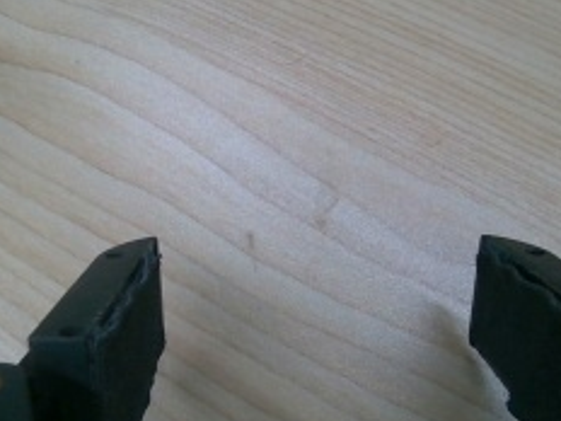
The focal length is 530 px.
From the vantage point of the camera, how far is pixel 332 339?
0.365ft

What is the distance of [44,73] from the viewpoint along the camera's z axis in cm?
14.8

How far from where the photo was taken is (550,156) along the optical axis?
130 mm

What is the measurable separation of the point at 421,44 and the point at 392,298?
74 millimetres

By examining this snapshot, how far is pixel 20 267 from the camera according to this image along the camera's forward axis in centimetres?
12.2

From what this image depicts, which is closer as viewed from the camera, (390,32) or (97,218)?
(97,218)

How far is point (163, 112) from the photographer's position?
140 millimetres

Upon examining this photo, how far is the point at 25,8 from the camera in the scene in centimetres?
16.0

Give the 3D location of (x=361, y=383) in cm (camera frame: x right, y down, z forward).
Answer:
(1.7, 3.6, 10.7)

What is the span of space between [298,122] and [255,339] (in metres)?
0.057

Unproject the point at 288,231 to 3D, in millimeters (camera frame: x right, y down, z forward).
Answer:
(2, 5, 123)

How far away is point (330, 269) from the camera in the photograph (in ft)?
0.389

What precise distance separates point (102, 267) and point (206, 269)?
0.039 meters

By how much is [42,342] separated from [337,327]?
6.6 cm

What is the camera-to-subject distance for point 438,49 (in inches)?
5.78

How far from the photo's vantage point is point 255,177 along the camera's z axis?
0.130 metres

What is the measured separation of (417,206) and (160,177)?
0.063 m

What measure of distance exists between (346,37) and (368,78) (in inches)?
0.61

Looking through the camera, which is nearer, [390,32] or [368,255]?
[368,255]

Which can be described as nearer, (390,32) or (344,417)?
(344,417)

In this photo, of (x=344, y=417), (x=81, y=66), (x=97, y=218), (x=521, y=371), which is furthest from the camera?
(x=81, y=66)

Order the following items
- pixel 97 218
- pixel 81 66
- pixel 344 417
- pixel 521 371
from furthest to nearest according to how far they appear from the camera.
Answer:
pixel 81 66 → pixel 97 218 → pixel 344 417 → pixel 521 371

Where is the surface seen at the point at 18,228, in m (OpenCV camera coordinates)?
(-0.064, 0.004, 0.126)
